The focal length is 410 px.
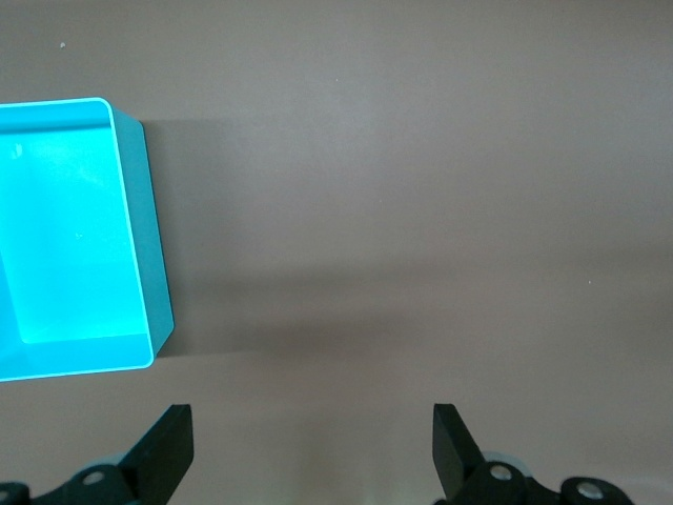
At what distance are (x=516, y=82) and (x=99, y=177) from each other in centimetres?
58.6

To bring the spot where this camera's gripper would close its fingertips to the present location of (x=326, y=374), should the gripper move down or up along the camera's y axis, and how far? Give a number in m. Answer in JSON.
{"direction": "down", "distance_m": 0.116}

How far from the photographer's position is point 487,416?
2.121ft

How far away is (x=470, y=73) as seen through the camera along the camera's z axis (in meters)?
0.55

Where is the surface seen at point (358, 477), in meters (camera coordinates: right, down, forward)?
(0.030, 0.358, 0.659)

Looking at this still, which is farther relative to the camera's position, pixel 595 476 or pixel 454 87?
pixel 595 476

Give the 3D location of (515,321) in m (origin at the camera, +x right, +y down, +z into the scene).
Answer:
(0.268, 0.098, 0.617)

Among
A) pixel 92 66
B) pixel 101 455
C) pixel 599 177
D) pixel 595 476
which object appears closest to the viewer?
pixel 92 66

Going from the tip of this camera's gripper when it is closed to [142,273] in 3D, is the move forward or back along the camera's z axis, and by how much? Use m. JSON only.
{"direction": "forward", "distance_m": 0.331}

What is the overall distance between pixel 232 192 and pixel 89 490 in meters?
0.50

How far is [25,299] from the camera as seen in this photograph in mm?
584

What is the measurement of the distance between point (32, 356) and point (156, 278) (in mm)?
209

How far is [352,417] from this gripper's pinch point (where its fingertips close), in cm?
51.0

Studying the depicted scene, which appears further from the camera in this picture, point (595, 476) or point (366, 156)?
point (595, 476)

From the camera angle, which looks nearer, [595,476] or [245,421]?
[245,421]

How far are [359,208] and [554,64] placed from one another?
1.079 ft

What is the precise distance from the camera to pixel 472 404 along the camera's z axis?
0.64 m

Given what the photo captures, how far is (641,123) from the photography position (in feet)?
1.86

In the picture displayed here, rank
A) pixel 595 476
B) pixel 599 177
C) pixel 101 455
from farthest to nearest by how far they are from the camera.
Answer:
pixel 595 476, pixel 101 455, pixel 599 177

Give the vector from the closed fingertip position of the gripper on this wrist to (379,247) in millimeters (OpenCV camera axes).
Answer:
(67, -76, 423)

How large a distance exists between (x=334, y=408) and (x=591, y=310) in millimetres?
422

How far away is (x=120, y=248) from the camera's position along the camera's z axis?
1.893ft

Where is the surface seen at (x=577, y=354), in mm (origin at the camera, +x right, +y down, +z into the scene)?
(372, 151, 632)

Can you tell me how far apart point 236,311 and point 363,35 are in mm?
420

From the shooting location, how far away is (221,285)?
1.934ft

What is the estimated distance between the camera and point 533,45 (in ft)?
1.78

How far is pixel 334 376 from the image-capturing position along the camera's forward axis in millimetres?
623
